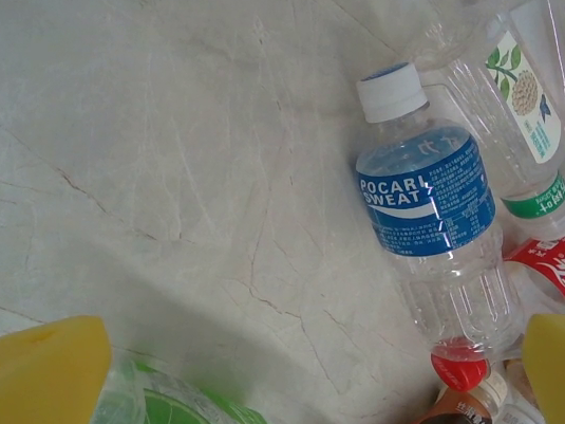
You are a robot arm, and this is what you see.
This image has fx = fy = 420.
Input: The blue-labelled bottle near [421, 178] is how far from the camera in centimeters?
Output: About 18.8 centimeters.
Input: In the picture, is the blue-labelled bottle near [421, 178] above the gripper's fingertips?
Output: Yes.
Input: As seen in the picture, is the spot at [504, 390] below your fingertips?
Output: Yes.
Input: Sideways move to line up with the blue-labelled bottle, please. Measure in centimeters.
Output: Right: 4.9 centimeters.
